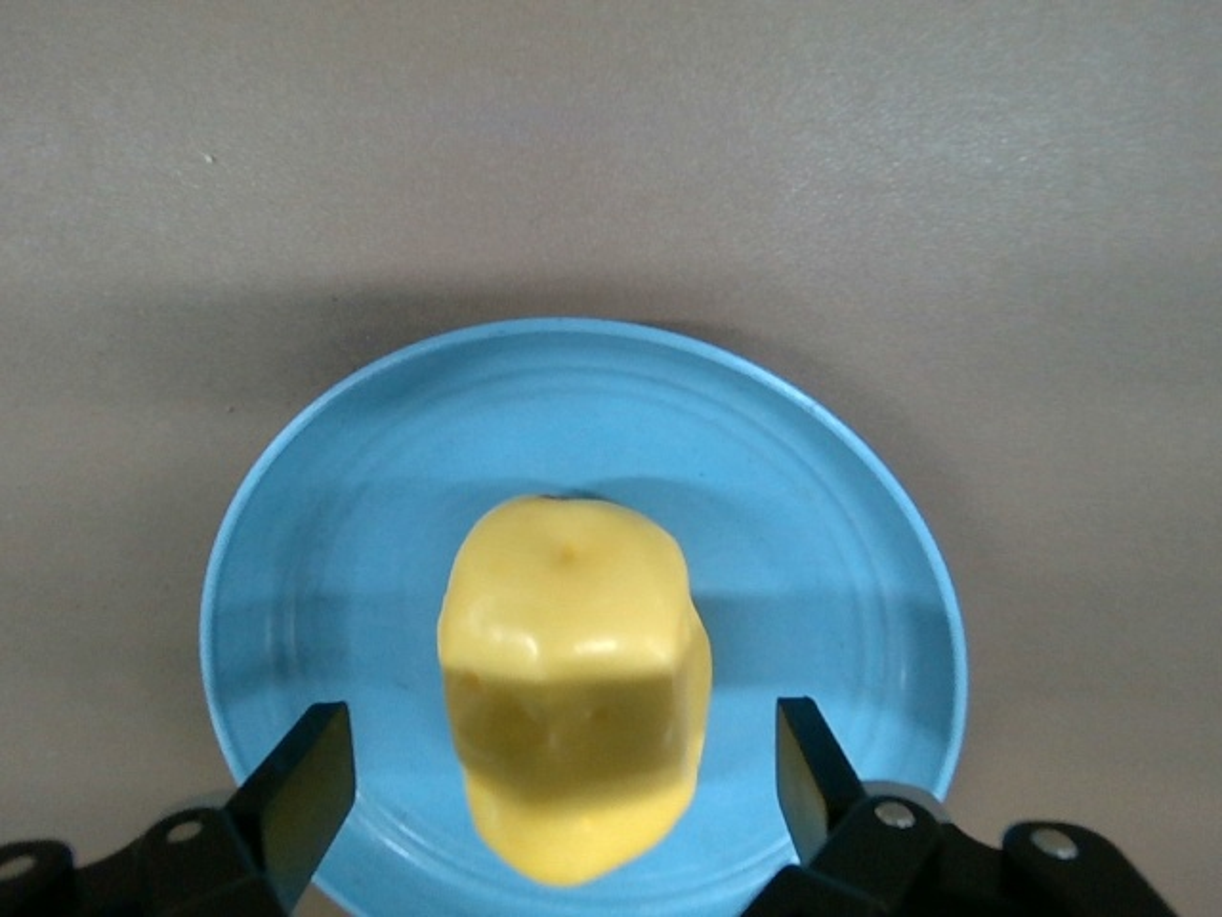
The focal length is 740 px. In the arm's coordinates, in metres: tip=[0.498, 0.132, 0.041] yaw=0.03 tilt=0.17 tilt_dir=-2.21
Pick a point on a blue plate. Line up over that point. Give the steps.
Blue plate: at (804, 499)
Spot straight below the gripper: (569, 723)
Gap right in the picture ≈ 0.056 m
Gap up in the picture ≈ 0.041 m
Picture right, in the arm's axes = (cos(yaw), sin(yaw)) = (cos(0.03), sin(0.03)) = (1.000, 0.030)
Picture up, in the arm's axes = (-sin(yaw), cos(yaw)) = (-0.030, 1.000)
Move = gap right × picture right + gap up × picture up = 0.056 × (1.000, 0.030) + 0.041 × (-0.030, 1.000) = (0.055, 0.043) m
Target = tip + move = (0.498, 0.132) + (0.055, 0.043) = (0.553, 0.175) m
Length of the move = √(0.055² + 0.043²) = 0.070 m
Lined up already (within 0.02 m)? 0.070 ≥ 0.02, so no
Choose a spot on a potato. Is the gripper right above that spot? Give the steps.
Potato: at (568, 658)
Spot straight below the gripper: (569, 723)
Gap right in the picture ≈ -0.001 m
Gap up in the picture ≈ 0.014 m
Picture right, in the arm's axes = (cos(yaw), sin(yaw)) = (cos(0.03), sin(0.03)) = (1.000, 0.030)
Picture up, in the arm's axes = (-sin(yaw), cos(yaw)) = (-0.030, 1.000)
Move = gap right × picture right + gap up × picture up = -0.001 × (1.000, 0.030) + 0.014 × (-0.030, 1.000) = (-0.001, 0.014) m
Target = tip + move = (0.498, 0.132) + (-0.001, 0.014) = (0.497, 0.146) m
Length of the move = √((-0.001)² + 0.014²) = 0.014 m
Lined up (within 0.02 m)? 0.014 < 0.02, so yes
